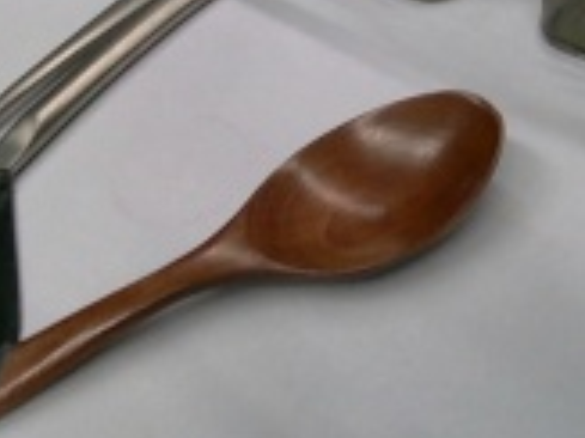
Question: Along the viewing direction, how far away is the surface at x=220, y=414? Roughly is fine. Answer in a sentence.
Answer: The surface at x=220, y=414 sits 0.17 m from the camera.

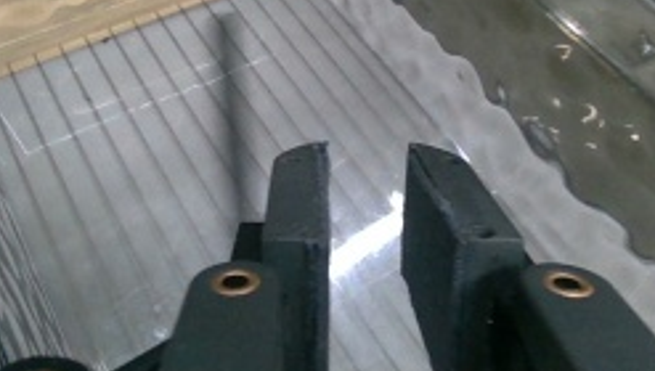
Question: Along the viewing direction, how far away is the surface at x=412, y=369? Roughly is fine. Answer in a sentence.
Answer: The surface at x=412, y=369 sits 0.18 m from the camera.

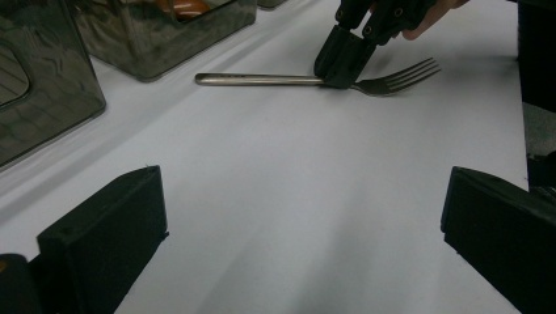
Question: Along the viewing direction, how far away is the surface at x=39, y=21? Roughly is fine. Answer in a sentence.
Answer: The surface at x=39, y=21 sits 0.13 m from the camera.

